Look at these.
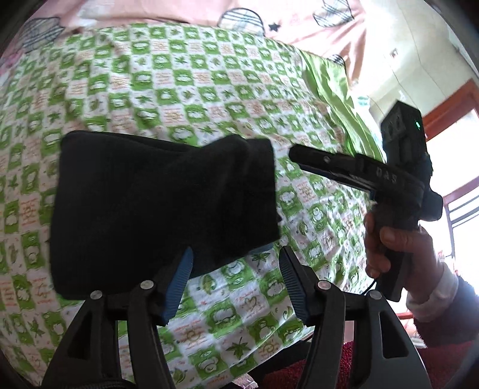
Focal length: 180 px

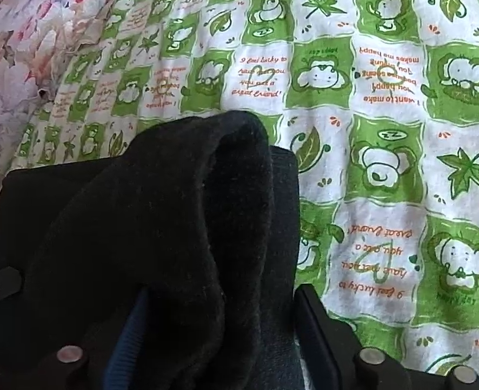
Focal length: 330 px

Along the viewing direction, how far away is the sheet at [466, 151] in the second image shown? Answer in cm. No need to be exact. 13 cm
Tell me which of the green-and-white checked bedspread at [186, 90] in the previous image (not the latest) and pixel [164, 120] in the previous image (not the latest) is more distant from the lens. the green-and-white checked bedspread at [186, 90] in the previous image (not the latest)
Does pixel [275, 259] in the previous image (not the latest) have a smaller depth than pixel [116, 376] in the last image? no
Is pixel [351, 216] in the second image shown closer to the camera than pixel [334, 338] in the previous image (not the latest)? no
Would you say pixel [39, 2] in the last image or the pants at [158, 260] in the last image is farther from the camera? pixel [39, 2] in the last image
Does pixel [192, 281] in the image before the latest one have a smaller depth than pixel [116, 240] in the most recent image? no
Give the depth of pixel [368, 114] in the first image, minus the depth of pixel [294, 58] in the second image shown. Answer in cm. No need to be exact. 98 cm
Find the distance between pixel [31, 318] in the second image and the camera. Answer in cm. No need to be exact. 16 cm
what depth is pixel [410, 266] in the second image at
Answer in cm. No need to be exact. 13 cm
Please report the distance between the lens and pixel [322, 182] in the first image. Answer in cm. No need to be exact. 32 cm
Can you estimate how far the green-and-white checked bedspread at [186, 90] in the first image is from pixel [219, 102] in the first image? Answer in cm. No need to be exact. 7 cm
